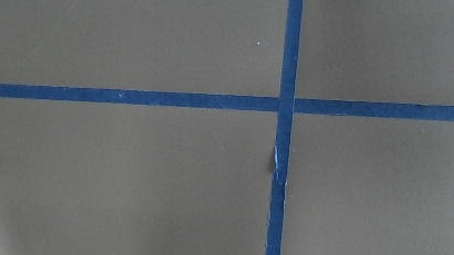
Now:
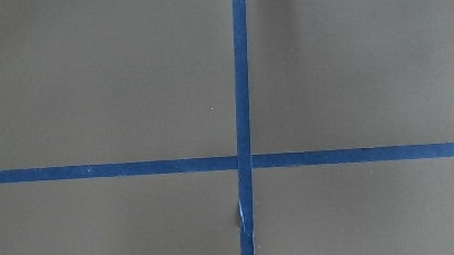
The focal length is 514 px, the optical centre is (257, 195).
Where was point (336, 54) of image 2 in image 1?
out of view
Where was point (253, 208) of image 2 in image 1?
[289, 155]
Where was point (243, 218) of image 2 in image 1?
[277, 165]
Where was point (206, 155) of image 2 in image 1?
[246, 93]
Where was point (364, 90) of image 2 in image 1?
[427, 41]
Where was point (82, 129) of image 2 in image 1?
[118, 51]
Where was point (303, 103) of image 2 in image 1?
[358, 47]
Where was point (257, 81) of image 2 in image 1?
[311, 19]
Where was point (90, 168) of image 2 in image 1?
[122, 93]
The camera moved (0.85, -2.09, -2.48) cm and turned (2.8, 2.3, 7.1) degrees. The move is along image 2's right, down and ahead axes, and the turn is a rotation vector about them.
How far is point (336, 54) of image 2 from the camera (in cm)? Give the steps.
Same point in image 1: out of view, so can't triangulate
Estimated depth ~ 37.8 cm
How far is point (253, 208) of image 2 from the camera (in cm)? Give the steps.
Same point in image 1: (289, 155)
Lens distortion: small
Corrected for the turn = (289, 155) rotated by (-2.8, -2.3, -7.1) degrees = (265, 178)
Parallax in y = 178 - 208 = -30 px
Pixels from centre = 178 - 195 = -17 px
Depth = (focal length * move down - pixels from centre * move ahead) / parallax = (514 * (-2.09) - (-17) * (-2.48)) / (-30) = (-1074.26 - 42.16) / (-30) = -1116.42 / (-30) = 37.2 cm
